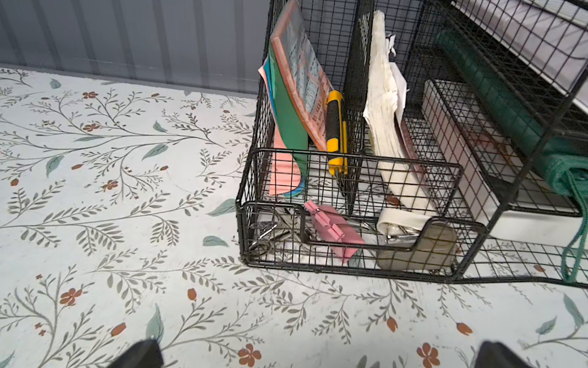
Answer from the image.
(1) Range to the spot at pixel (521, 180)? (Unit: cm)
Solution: 21.1 centimetres
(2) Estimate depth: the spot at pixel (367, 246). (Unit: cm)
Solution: 26.7 centimetres
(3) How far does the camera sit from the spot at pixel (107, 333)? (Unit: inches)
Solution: 9.8 inches
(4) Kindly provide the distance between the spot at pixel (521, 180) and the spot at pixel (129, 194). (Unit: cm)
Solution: 34.2 centimetres
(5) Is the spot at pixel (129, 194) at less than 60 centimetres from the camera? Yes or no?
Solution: Yes
